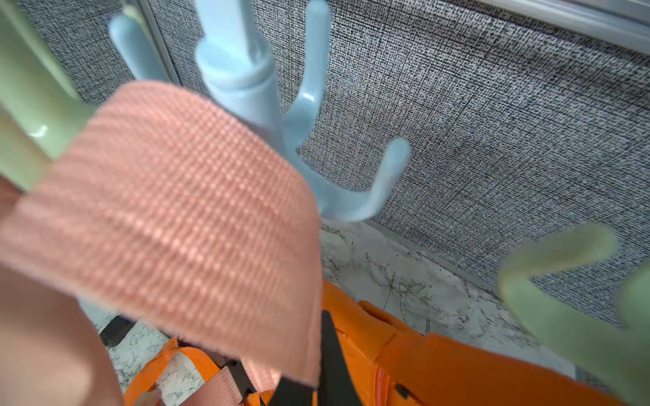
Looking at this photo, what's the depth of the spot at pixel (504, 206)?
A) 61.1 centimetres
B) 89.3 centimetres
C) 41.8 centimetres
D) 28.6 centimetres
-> C
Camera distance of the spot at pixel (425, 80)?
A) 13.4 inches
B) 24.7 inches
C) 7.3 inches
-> A
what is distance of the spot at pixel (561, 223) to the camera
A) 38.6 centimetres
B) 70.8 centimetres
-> A
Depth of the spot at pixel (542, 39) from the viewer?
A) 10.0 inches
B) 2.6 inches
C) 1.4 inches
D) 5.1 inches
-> A
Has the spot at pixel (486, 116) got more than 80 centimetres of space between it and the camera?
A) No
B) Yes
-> A
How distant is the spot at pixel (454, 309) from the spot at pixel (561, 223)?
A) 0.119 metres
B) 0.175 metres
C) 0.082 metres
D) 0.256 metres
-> D
